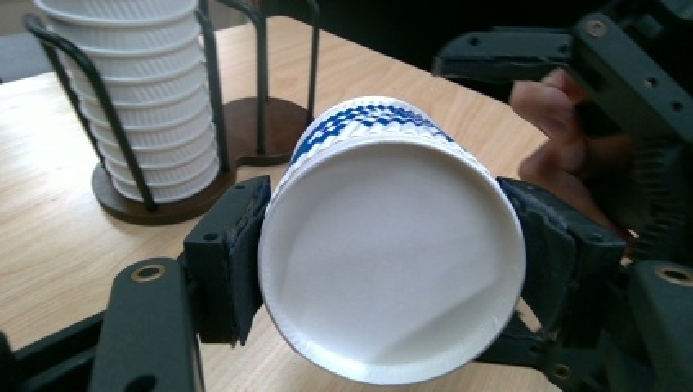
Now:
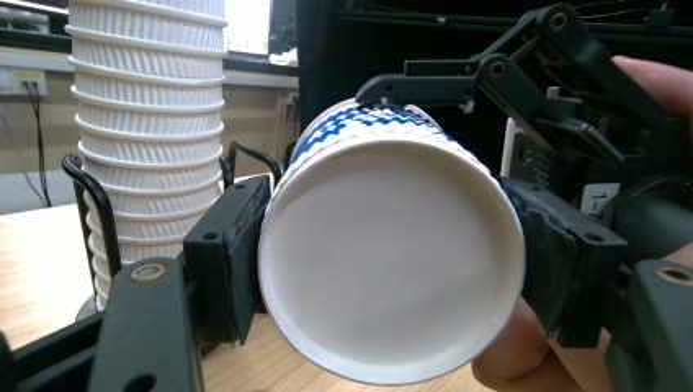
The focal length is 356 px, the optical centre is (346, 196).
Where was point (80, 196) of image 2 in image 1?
[56, 61]
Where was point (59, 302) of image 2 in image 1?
[70, 171]
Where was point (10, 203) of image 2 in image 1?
out of view
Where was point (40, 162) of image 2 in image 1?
out of view
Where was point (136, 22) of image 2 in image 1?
out of view
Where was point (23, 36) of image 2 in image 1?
out of view
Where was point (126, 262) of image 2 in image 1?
[128, 127]
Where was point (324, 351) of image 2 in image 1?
moved
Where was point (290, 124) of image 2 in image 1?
out of view
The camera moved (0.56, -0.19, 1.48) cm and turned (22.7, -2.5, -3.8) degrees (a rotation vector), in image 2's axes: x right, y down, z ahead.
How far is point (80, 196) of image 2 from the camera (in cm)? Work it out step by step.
In image 1: (56, 61)
Lens distortion: small
With the camera's turn undone = (56, 61) rotated by (-22.7, 2.5, 3.8) degrees = (104, 194)
Disparity in x = 104 - 80 = 24 px
Pixels from centre = 104 - 346 = -242 px
Depth = (focal length * move right - pixels from centre * move ahead) / disparity = (356 * 0.56 - (-242) * 1.48) / 24 = (199.36 - (-358.16)) / 24 = 557.52 / 24 = 23.2 cm
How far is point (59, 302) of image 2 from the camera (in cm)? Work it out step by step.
In image 1: (70, 171)
Lens distortion: small
With the camera's turn undone = (70, 171) rotated by (-22.7, 2.5, 3.8) degrees = (81, 296)
Disparity in x = 81 - 59 = 22 px
Pixels from centre = 81 - 346 = -265 px
Depth = (focal length * move right - pixels from centre * move ahead) / disparity = (356 * 0.56 - (-265) * 1.48) / 22 = (199.36 - (-392.2)) / 22 = 591.56 / 22 = 26.9 cm
